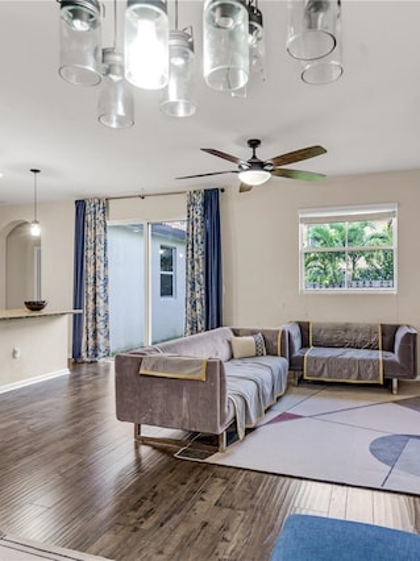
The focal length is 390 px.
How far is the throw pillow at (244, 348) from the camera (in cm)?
487.1
